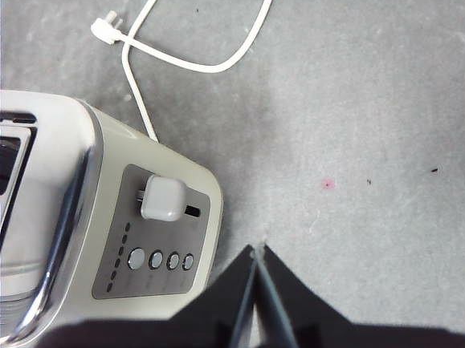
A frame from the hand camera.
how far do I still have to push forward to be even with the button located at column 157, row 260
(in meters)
I'd say 0.105 m.
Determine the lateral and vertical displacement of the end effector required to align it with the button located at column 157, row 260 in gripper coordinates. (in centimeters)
The in-plane displacement from the gripper axis to the button located at column 157, row 260 amounts to 7.5 cm to the left and 7.3 cm down.
